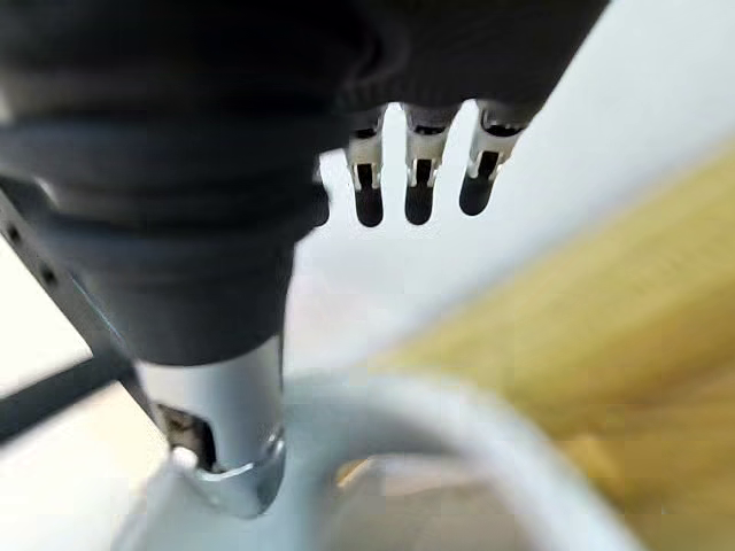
deeper of pixel (x=658, y=63) and pixel (x=164, y=493) = pixel (x=658, y=63)
pixel (x=658, y=63) ↔ pixel (x=441, y=102) distance = 5.0 inches
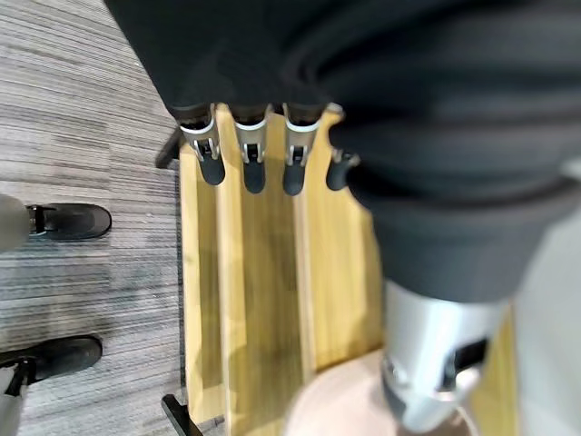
deeper of pixel (x=240, y=42) and pixel (x=54, y=234) = pixel (x=54, y=234)
pixel (x=46, y=153) ↔ pixel (x=59, y=104) distance = 3.9 inches
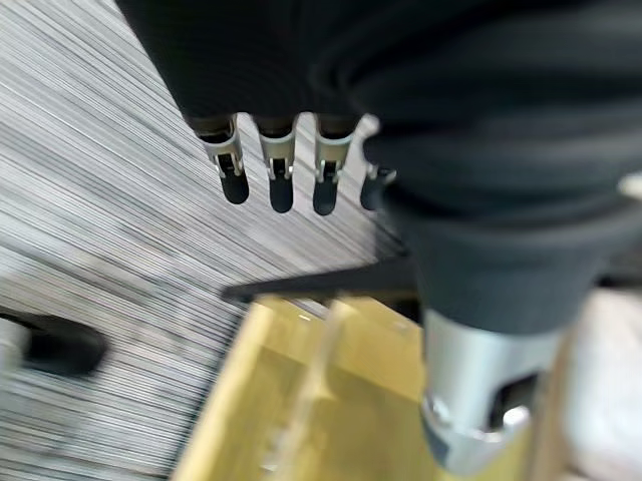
pixel (x=131, y=190) ↔ pixel (x=529, y=47) distance = 20.7 inches
